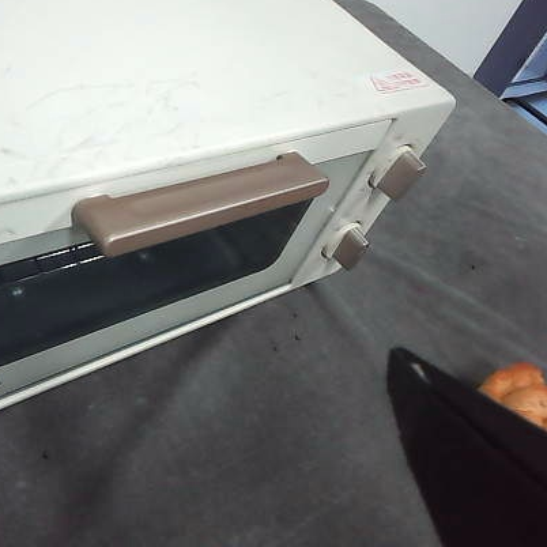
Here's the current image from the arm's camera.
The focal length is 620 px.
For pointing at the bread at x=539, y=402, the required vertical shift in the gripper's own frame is down.
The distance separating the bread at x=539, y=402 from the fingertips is 0.420 meters.
